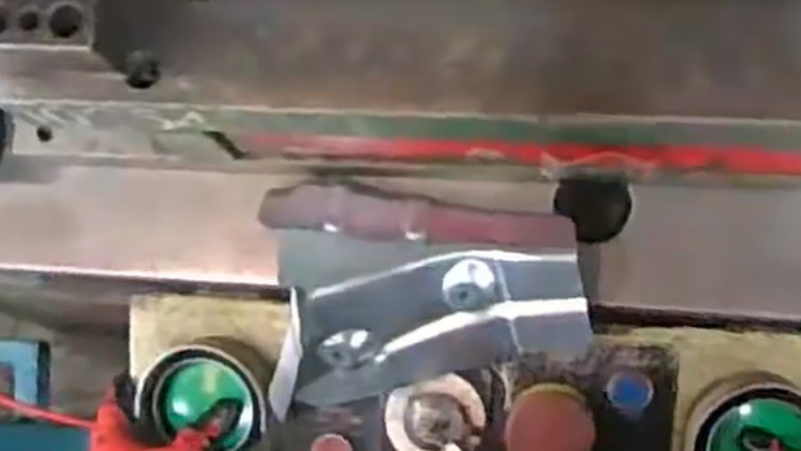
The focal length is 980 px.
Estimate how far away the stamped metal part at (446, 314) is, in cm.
63.5
